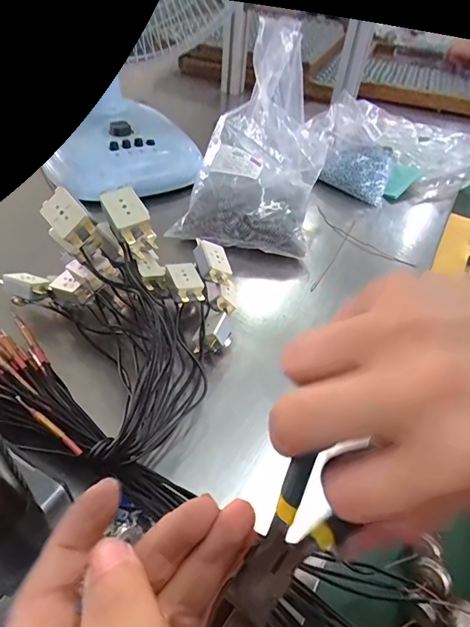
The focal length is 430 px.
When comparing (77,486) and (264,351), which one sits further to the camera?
(264,351)

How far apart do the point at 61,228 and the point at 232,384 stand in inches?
21.26

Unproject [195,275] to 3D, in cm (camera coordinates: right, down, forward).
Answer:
(-3.7, -3.6, 39.7)

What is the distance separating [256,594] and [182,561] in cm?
2.8

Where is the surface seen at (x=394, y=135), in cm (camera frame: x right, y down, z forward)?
(29.4, -33.0, 78.9)

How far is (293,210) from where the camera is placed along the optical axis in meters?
0.525

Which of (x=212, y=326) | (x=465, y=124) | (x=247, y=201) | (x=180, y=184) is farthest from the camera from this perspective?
(x=465, y=124)

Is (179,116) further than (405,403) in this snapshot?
Yes

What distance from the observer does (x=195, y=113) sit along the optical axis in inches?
42.28

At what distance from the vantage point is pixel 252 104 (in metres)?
0.618

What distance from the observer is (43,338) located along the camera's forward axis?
1.485 ft

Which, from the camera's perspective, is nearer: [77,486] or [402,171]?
[77,486]

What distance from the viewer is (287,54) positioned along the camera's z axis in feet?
1.957

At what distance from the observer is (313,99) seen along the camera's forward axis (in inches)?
36.04

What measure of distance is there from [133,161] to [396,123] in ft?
1.739

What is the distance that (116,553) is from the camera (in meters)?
0.147

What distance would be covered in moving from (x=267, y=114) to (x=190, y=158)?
0.126m

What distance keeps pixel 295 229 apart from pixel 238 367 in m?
0.348

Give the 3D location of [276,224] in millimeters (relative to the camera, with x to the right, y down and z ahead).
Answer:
(49, -106, 509)

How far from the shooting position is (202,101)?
1038 mm

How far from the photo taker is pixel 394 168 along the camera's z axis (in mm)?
673

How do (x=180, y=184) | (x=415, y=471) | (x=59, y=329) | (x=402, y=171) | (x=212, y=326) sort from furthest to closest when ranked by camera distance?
(x=402, y=171)
(x=180, y=184)
(x=59, y=329)
(x=212, y=326)
(x=415, y=471)
